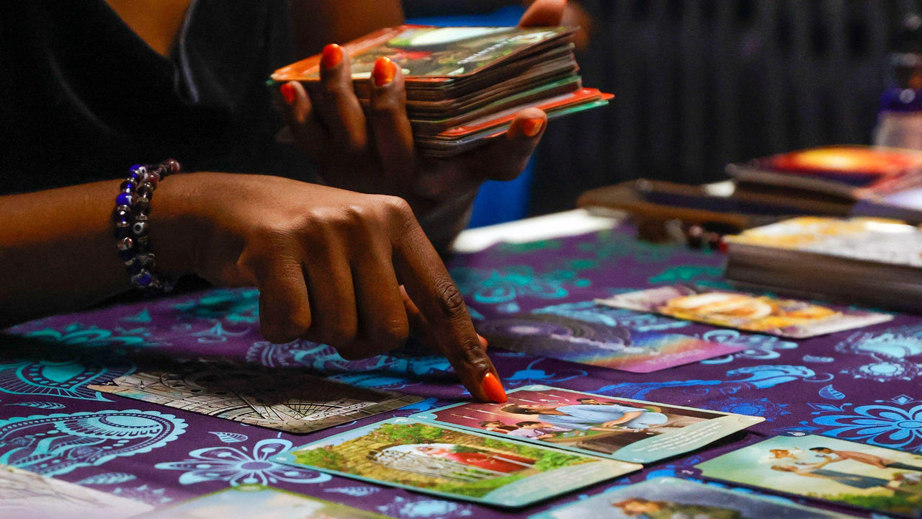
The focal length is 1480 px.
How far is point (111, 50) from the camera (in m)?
0.71
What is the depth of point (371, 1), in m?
0.89
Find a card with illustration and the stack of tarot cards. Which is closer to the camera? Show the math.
Card with illustration: at (453, 463), depth: about 49.1 cm
Stack of tarot cards: at (466, 78), depth: about 64.2 cm
Comparison: 49.1 < 64.2
Answer: card with illustration
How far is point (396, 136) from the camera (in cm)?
67.3
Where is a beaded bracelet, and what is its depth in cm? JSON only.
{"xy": [140, 224], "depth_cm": 60.6}
